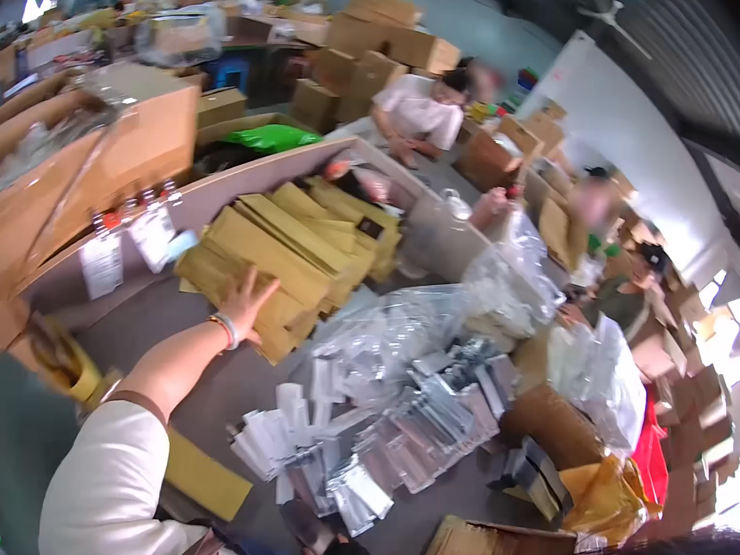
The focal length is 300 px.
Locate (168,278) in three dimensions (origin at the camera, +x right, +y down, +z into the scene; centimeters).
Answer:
(-44.9, -0.1, 56.4)

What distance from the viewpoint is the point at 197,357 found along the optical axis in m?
0.372

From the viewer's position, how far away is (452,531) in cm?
41.7

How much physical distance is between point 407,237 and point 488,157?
1161 millimetres

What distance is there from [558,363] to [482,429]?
1.081 ft

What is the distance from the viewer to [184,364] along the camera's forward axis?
0.343 metres

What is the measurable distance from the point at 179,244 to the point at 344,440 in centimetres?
50.5

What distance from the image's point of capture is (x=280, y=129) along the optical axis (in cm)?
79.0

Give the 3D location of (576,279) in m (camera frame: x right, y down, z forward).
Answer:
(1.285, 0.001, 1.548)

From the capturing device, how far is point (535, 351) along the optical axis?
28.15 inches

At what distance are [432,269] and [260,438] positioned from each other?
66.5 centimetres

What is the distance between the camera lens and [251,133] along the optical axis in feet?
2.506

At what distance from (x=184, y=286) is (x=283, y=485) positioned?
1.468 feet

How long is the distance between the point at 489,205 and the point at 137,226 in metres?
1.115

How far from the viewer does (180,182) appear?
507 millimetres

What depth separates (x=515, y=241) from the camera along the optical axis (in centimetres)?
113.8

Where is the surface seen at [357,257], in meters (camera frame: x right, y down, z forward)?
(-0.024, -0.041, 0.611)

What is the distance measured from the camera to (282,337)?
565 mm
